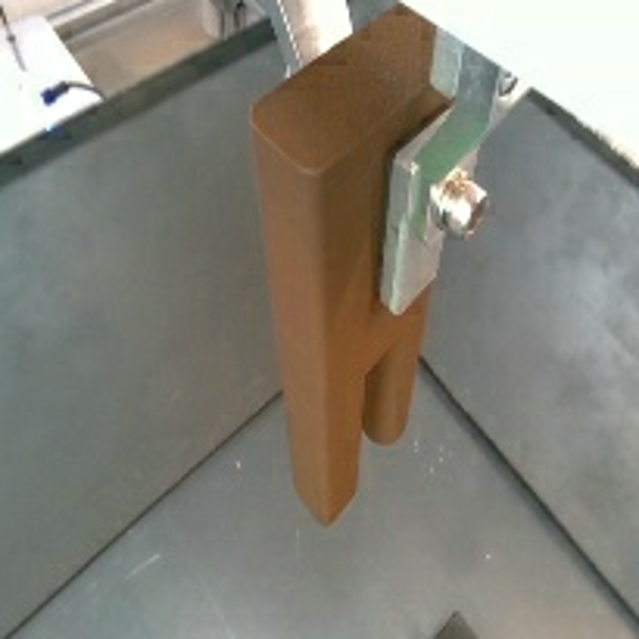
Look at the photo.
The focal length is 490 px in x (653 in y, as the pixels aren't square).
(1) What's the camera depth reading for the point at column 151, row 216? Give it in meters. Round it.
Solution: about 0.38 m
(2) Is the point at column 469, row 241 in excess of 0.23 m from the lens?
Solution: yes
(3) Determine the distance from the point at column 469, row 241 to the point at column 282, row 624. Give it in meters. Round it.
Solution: about 0.30 m
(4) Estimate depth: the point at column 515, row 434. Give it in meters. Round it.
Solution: about 0.43 m
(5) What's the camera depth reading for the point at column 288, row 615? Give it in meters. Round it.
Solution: about 0.38 m
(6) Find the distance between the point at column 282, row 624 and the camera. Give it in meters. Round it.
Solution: about 0.37 m
